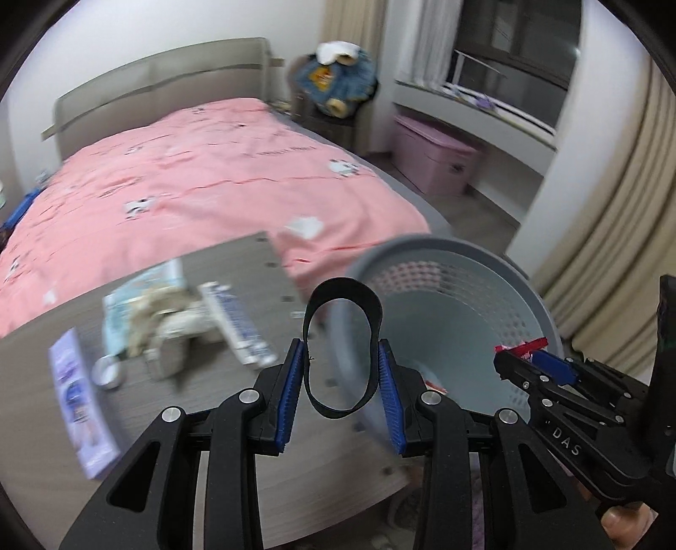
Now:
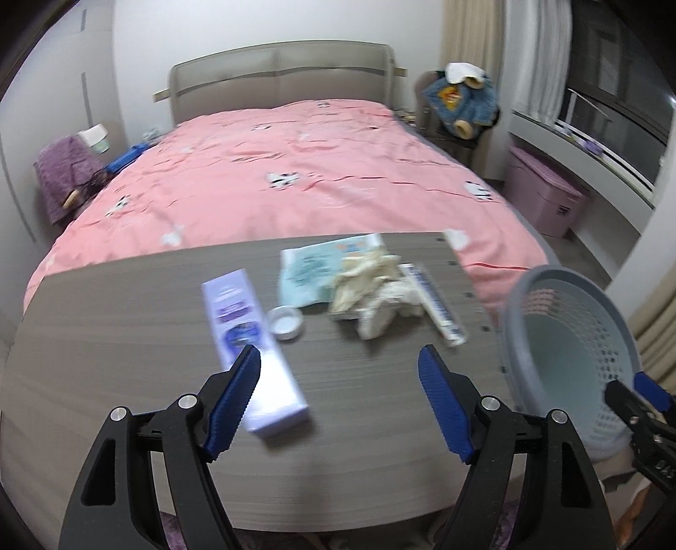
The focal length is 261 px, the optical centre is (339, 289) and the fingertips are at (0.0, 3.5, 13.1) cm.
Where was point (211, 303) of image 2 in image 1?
[54, 367]
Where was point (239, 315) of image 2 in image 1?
[71, 374]
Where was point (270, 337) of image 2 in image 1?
[93, 390]
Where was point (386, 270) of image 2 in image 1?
[167, 302]
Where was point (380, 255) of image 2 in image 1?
[156, 289]
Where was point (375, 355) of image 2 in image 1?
[182, 391]
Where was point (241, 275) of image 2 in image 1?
[72, 334]
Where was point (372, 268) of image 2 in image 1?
[143, 308]
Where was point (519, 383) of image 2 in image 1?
[347, 396]
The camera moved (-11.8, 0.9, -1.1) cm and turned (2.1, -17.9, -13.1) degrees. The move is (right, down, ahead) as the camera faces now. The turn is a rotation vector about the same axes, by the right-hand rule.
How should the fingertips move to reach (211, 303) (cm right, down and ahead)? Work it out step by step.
Match in image 1: (54, 367)
Lens distortion: too large to triangulate
Depth by eye ≈ 21.0 cm
Right of the camera ≈ -11.3 cm
Down from the camera ≈ 1.3 cm
Offset = (right, down, depth) - fingertips = (-11.3, 1.3, 21.0) - (0.0, 3.5, 13.1) = (-11.3, -2.2, 7.9) cm
Between the fingers? no
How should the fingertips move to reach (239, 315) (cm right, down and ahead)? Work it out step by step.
Match in image 1: (71, 374)
Lens distortion: too large to triangulate
Depth by eye ≈ 20.3 cm
Right of the camera ≈ -8.2 cm
Down from the camera ≈ 2.2 cm
Offset = (right, down, depth) - fingertips = (-8.2, 2.2, 20.3) - (0.0, 3.5, 13.1) = (-8.2, -1.3, 7.2) cm
Between the fingers? no
